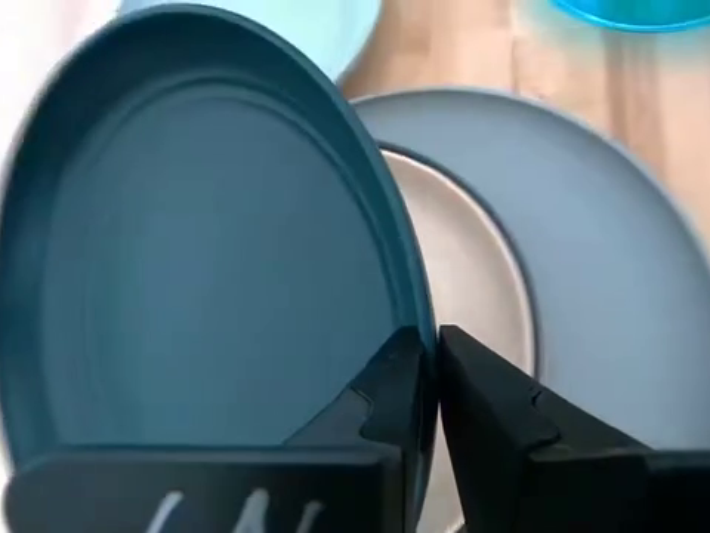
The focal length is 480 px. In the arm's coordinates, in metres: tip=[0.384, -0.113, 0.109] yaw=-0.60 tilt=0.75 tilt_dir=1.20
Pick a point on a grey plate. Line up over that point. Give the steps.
Grey plate: pixel (639, 354)
Where the gripper would land: (460, 407)
Error right in the picture ≈ 0.075 m
Error up in the picture ≈ 0.018 m
Picture right, in the arm's axes = (cos(yaw), sin(yaw)) = (cos(-0.60), sin(-0.60)) = (0.825, -0.565)
Picture up, in the arm's axes = (-sin(yaw), cos(yaw)) = (0.565, 0.825)
Move = error right · picture right + error up · picture up = 0.075 · (0.825, -0.565) + 0.018 · (0.565, 0.825) = (0.072, -0.028) m
Goal = tip + move = (0.384, -0.113) + (0.072, -0.028) = (0.456, -0.141) m
Length of the move = √(0.072² + (-0.028)²) = 0.077 m
Lined up before moving (within 0.02 m)? 0.077 ≥ 0.02, so no
